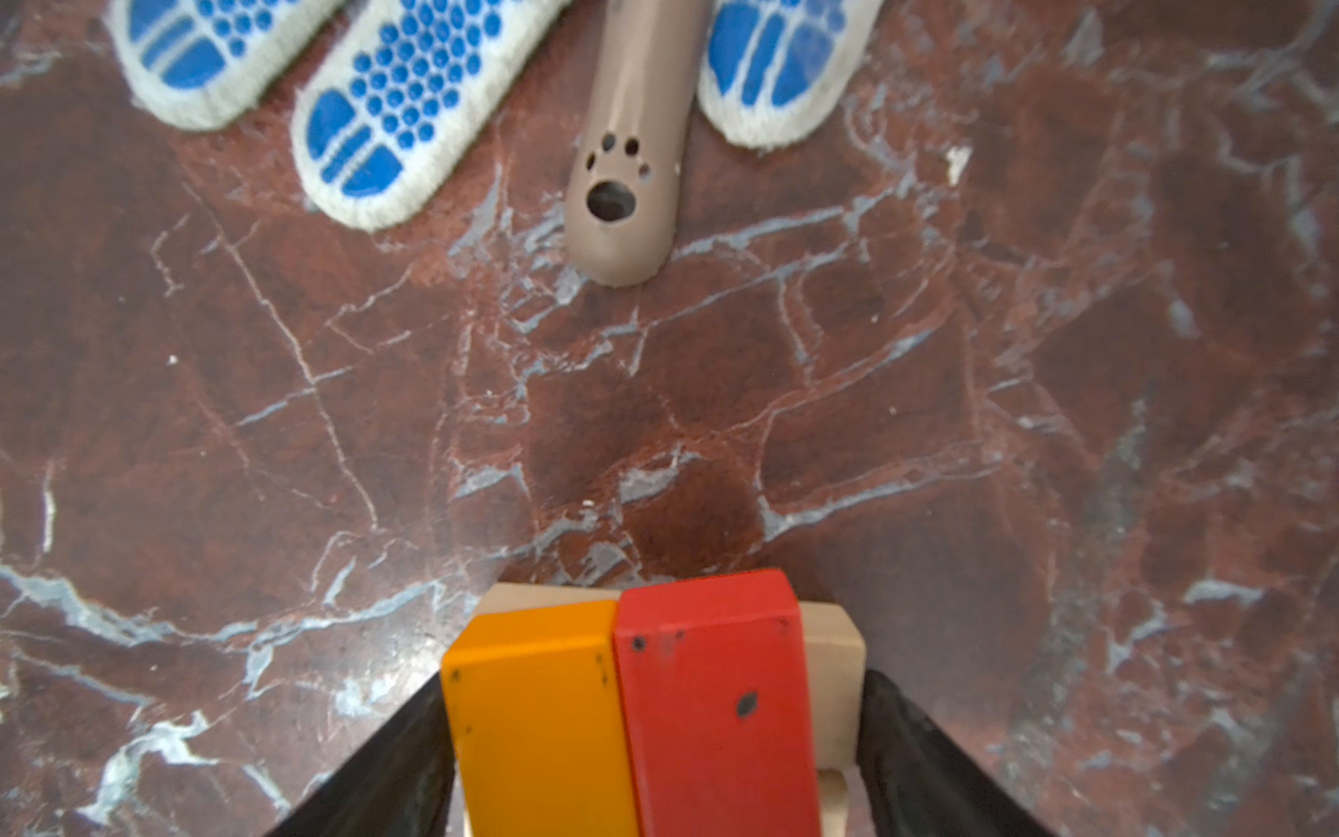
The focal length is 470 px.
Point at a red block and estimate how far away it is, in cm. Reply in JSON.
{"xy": [708, 637], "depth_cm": 7.3}
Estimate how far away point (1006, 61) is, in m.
0.088
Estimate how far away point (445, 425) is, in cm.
10.1
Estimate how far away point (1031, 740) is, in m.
0.103
